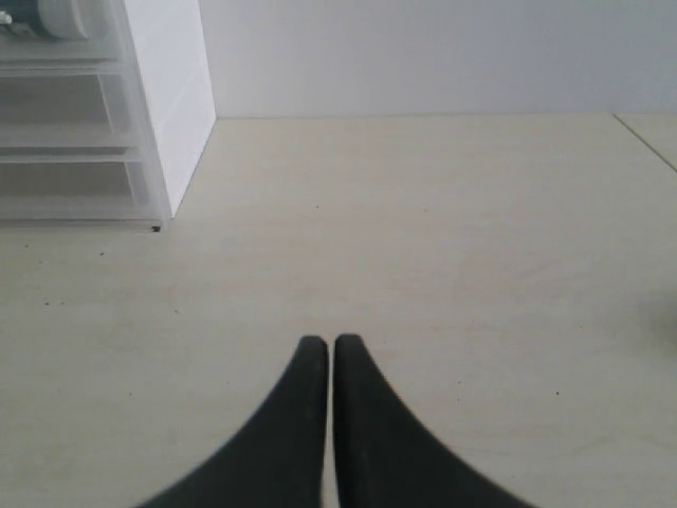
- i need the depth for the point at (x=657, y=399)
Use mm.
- 320 millimeters or so.
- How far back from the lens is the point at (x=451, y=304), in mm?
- That's 390 millimeters.
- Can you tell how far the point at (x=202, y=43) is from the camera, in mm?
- 600 millimeters or so.
